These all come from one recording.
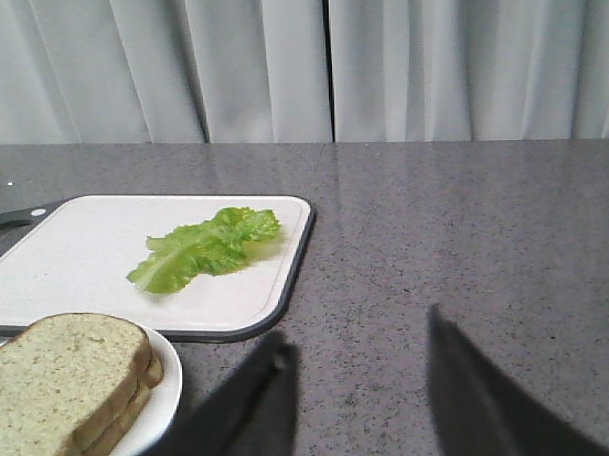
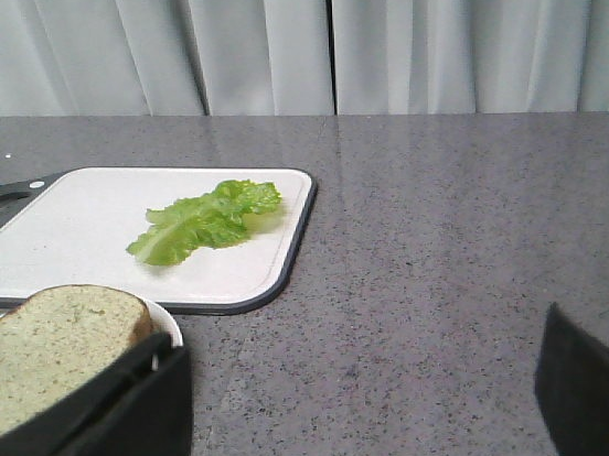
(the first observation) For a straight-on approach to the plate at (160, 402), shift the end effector 0.134 m to the left and 0.178 m down.
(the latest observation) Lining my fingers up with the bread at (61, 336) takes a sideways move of 0.181 m to the left.
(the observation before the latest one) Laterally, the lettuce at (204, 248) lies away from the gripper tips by 0.147 m to the left.
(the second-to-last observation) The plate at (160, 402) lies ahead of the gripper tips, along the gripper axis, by 0.207 m.
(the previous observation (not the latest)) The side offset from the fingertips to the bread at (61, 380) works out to 0.177 m to the left.
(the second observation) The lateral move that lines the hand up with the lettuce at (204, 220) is 0.145 m to the left.
